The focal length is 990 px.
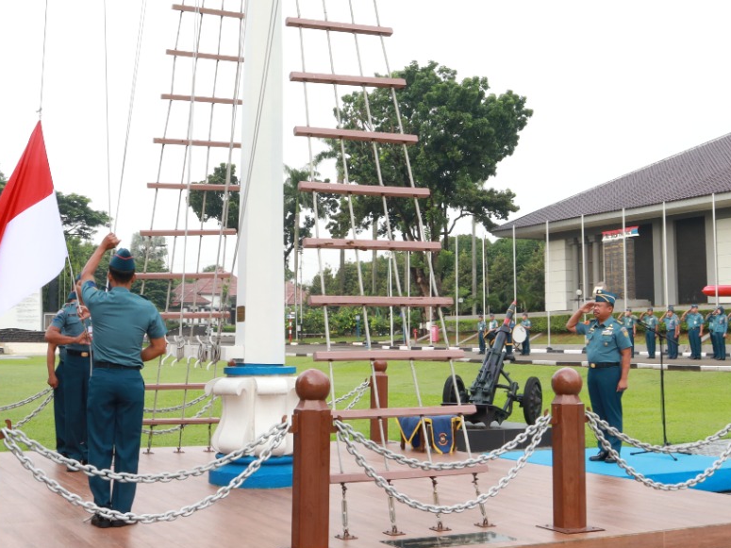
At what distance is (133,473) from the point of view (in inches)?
236

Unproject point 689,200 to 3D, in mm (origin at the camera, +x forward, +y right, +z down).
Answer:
(40834, 12863, -2990)

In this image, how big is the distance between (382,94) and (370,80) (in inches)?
1315

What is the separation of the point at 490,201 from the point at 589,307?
3633cm

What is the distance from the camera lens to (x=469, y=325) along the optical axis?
54.0m

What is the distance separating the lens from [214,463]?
6.00m

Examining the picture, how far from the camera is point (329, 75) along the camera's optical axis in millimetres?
7942

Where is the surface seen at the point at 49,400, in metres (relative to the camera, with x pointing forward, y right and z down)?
(21.13, -6.84, 2.74)

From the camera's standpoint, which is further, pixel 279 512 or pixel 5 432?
pixel 279 512

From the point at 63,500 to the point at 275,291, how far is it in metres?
2.45

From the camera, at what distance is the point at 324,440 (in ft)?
19.3

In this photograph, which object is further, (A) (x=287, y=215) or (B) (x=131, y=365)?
(A) (x=287, y=215)

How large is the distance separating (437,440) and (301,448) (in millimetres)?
5695

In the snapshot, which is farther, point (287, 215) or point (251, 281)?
point (287, 215)

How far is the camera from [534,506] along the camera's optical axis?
8054 millimetres

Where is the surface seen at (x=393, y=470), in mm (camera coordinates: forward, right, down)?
(9117, 240, 1759)

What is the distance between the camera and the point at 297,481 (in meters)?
5.89

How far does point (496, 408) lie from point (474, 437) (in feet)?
2.99

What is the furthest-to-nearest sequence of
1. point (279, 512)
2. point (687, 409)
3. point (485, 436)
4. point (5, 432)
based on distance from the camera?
point (687, 409)
point (485, 436)
point (279, 512)
point (5, 432)

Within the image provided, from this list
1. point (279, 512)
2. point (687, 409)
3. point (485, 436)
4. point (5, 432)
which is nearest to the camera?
point (5, 432)

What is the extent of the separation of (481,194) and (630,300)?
812cm

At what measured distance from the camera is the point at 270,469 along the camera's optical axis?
8526mm

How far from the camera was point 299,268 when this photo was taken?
8550 mm
